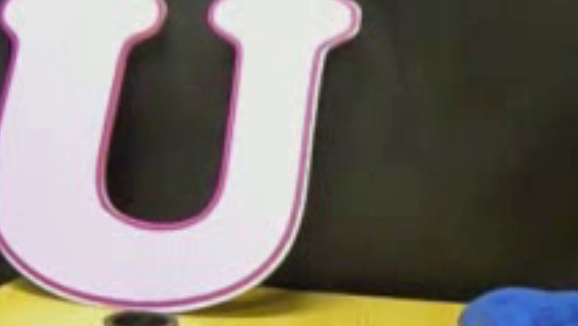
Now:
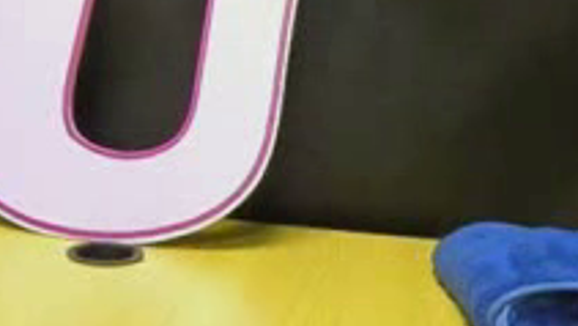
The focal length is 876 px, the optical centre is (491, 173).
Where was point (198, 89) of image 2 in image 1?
[227, 161]
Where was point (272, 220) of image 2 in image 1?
[303, 288]
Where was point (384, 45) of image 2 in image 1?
[407, 115]
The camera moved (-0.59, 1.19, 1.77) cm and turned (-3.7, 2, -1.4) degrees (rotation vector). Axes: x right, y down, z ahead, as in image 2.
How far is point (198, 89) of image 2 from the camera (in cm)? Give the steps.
In image 1: (227, 161)
Lens distortion: too large to triangulate
Estimated depth ≈ 63.7 cm
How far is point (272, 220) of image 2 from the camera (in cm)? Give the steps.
In image 1: (303, 288)
Lens distortion: too large to triangulate
Estimated depth ≈ 68.7 cm
